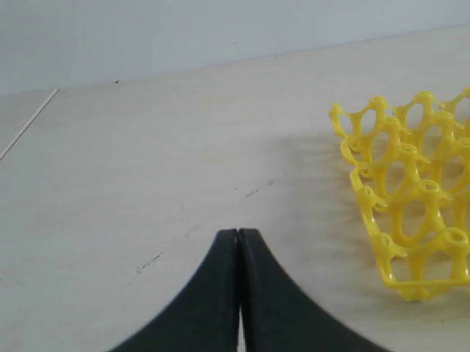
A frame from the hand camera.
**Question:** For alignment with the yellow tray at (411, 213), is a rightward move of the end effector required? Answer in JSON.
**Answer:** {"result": true}

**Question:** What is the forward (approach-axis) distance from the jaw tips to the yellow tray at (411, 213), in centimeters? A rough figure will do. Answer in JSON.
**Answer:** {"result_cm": 19}

